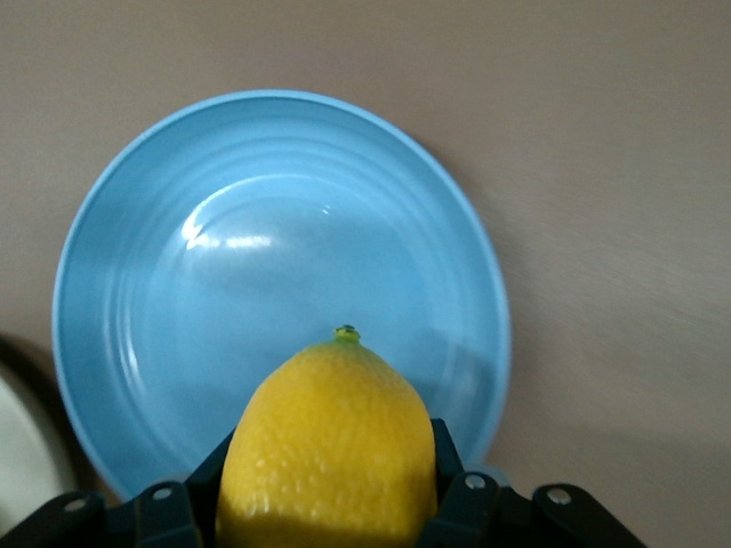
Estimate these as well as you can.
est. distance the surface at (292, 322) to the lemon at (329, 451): 95 millimeters
